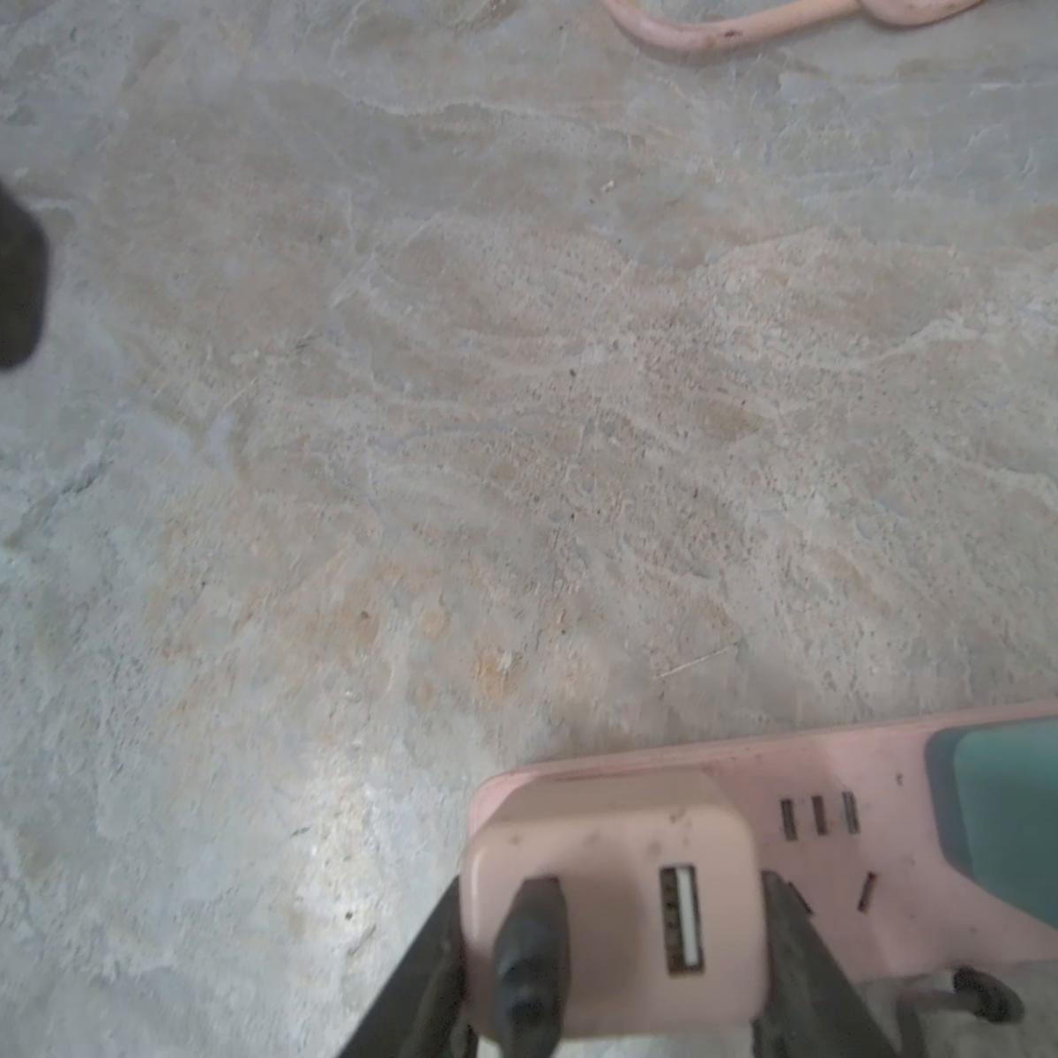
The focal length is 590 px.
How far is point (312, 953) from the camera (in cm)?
14.6
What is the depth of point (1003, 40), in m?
0.22
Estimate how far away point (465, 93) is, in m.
0.23
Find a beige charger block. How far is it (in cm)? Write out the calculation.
Position in the image: (644, 843)
Edge pixels: (461, 917), (762, 895)
Span in pixels = √((762 − 461)² + (917 − 895)²) = 302 px
Real span ≈ 4.1 cm
Depth = focal length × real span / span in pixels = 590 × 4.1 / 302 = 8.0 cm
